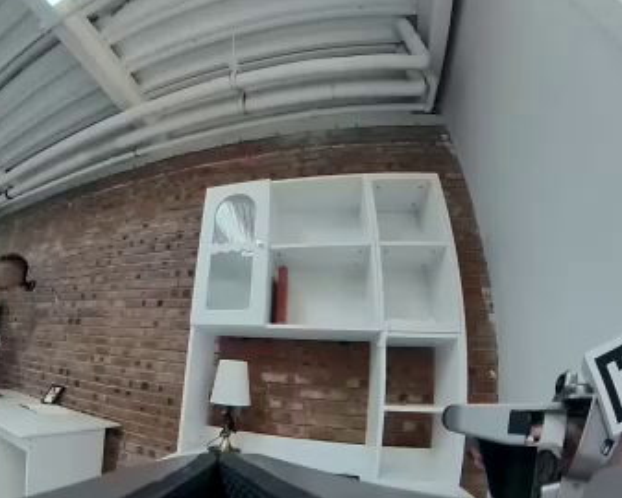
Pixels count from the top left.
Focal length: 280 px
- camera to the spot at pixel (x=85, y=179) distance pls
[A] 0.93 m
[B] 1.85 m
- [B]
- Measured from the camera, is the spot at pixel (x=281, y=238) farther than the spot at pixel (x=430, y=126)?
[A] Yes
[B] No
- [B]
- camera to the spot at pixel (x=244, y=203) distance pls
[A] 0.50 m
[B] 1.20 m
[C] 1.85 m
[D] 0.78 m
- [B]
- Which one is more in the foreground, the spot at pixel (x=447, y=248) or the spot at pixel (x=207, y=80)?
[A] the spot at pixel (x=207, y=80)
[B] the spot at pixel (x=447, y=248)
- [B]
